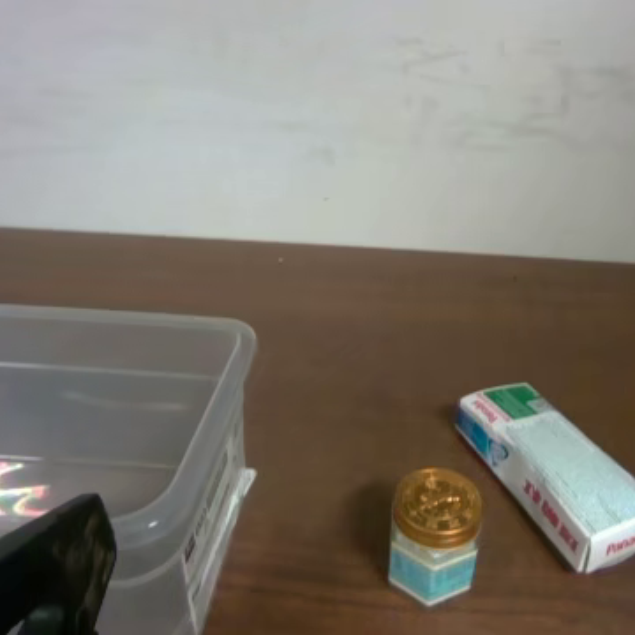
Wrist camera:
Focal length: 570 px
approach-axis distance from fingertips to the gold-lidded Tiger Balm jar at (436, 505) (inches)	4.8
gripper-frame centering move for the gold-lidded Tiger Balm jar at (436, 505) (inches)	right 0.8, down 4.3
